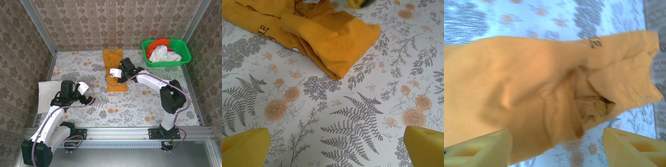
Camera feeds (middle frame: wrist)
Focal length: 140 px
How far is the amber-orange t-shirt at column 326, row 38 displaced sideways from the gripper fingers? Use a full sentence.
In the left-right direction, the amber-orange t-shirt at column 326, row 38 is displaced from the claw by 0.018 metres to the left.

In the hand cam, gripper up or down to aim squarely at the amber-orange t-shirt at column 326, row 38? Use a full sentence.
Judging by the wrist camera, the tool tip reaches alignment with the amber-orange t-shirt at column 326, row 38 by moving up.

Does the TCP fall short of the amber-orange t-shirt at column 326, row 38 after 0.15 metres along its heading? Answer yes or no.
yes

